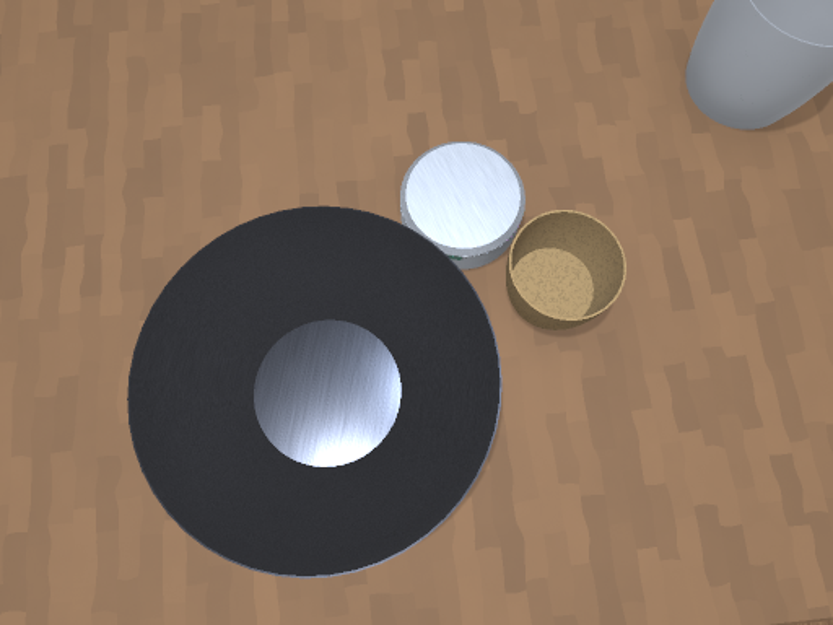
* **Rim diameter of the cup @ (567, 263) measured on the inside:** 7.0 cm
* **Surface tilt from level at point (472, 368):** 45 degrees
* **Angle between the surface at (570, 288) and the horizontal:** 0 degrees
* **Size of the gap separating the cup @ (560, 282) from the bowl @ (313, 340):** 2.5 cm
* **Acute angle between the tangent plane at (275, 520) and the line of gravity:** 50 degrees
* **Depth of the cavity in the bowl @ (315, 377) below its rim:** 5.4 cm
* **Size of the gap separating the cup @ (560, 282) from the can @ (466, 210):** 0.6 cm
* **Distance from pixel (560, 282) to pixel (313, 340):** 17.6 cm
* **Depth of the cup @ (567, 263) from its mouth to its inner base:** 4.9 cm
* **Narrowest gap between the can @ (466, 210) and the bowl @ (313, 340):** 1.9 cm
